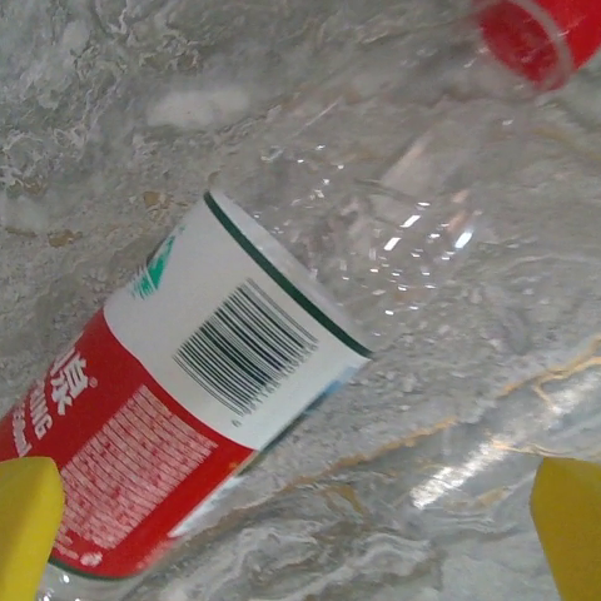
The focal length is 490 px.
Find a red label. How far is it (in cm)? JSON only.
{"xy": [139, 462], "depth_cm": 11.3}
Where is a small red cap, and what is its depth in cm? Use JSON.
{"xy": [542, 38], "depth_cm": 11.4}
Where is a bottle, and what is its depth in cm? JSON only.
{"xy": [292, 274], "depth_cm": 10.9}
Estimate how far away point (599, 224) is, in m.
0.164
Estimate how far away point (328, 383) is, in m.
0.118
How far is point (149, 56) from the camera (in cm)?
15.6
